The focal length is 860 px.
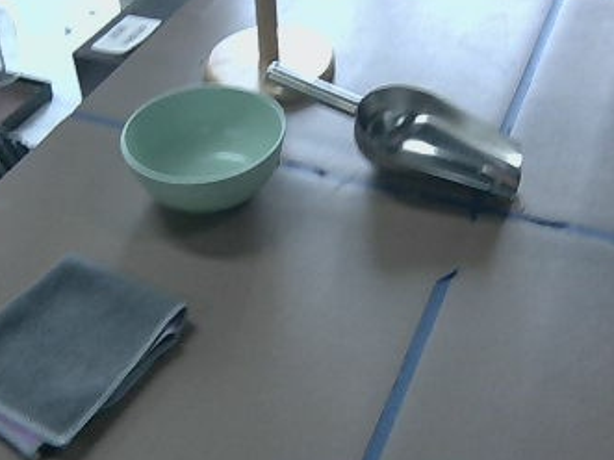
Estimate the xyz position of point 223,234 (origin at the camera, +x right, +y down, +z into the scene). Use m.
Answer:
(-0.067, 0.004, 0.695)

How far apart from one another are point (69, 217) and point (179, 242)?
102 mm

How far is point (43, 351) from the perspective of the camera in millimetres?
592

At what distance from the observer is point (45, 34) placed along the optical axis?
3.776ft

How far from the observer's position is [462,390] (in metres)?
0.57

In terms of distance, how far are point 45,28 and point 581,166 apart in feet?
2.48

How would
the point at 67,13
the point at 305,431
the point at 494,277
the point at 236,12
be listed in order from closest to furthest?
the point at 305,431, the point at 494,277, the point at 236,12, the point at 67,13

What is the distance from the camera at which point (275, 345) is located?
0.60 metres

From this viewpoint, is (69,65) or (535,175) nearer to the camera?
(535,175)

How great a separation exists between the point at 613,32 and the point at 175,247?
529 mm

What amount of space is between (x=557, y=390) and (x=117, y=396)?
0.29 m

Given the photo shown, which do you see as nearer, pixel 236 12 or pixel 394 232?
pixel 394 232

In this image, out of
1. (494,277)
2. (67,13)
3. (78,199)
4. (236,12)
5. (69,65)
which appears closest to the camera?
(494,277)

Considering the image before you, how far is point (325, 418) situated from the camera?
556mm

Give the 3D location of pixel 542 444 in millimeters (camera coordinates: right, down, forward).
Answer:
(145, 132, 533)

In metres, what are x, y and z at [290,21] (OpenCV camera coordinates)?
(-0.019, -0.232, 0.956)

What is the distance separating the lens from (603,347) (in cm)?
58.9

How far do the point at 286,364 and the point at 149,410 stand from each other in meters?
0.10

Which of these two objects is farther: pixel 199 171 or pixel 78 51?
pixel 78 51

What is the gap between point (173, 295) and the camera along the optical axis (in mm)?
645

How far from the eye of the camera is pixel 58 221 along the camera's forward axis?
716 millimetres

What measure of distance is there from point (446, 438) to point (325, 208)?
238 millimetres

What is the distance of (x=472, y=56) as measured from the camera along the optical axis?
88.5 centimetres
